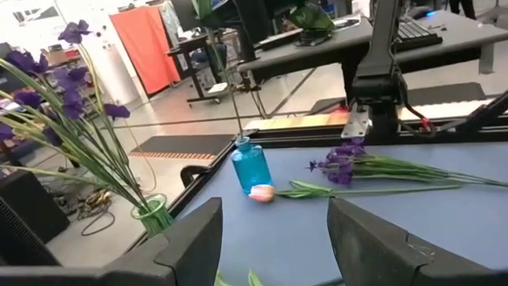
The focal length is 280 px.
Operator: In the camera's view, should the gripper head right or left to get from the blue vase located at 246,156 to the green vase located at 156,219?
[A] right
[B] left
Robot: [B] left
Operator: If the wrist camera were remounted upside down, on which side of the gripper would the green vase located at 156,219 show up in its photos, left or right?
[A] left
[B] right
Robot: [B] right
